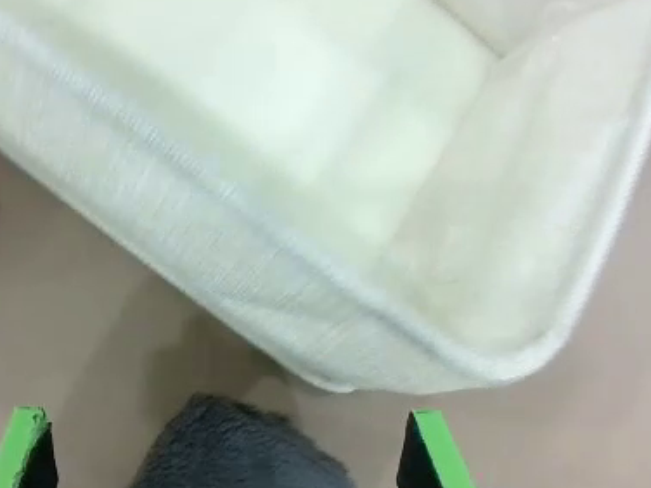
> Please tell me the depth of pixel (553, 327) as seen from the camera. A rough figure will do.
Depth: 17 centimetres.
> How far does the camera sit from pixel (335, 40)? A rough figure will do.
About 30 centimetres.
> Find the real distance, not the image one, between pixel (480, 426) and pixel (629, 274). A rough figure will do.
Looks like 13 centimetres.
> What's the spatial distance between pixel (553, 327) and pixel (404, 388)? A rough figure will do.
Around 6 centimetres, point to point.
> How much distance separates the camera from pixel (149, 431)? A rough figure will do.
It's 25 centimetres away.
